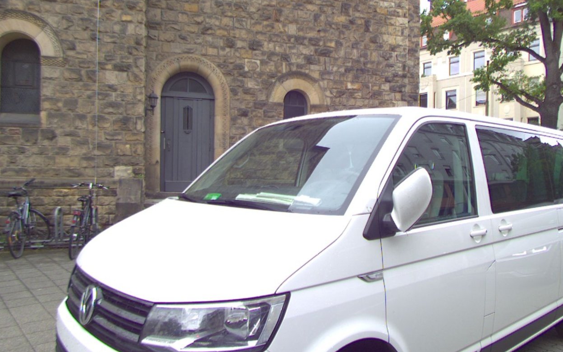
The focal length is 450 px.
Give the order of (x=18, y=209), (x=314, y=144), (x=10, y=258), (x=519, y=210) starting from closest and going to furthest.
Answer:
1. (x=519, y=210)
2. (x=314, y=144)
3. (x=10, y=258)
4. (x=18, y=209)

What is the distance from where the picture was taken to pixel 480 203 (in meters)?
2.74

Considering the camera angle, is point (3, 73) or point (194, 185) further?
point (3, 73)

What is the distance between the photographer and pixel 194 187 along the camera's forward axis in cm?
322

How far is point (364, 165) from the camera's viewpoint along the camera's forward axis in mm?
2244

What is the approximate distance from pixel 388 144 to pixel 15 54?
29.0 feet

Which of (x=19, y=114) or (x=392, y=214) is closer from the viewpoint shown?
(x=392, y=214)

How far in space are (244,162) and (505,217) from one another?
6.34 ft

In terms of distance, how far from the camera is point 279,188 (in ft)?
8.74

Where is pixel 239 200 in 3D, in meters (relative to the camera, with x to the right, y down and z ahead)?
(-0.23, 0.13, 2.47)

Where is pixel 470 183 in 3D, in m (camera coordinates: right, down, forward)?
(1.20, 0.05, 2.81)

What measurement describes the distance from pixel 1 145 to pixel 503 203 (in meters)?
8.59

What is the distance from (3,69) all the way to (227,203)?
8272 mm

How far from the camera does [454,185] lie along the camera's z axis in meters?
2.91

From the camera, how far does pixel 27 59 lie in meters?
8.78

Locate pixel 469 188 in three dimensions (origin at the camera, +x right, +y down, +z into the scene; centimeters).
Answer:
(120, 8, 283)

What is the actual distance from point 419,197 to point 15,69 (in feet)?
28.2

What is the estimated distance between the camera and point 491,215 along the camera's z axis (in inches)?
111

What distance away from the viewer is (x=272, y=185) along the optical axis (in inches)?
114

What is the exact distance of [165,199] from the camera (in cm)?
316

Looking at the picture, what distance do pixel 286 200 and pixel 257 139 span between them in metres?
1.41

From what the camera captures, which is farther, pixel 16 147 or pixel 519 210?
pixel 16 147

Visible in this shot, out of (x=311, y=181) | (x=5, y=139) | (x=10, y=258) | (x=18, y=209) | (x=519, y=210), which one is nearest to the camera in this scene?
(x=311, y=181)
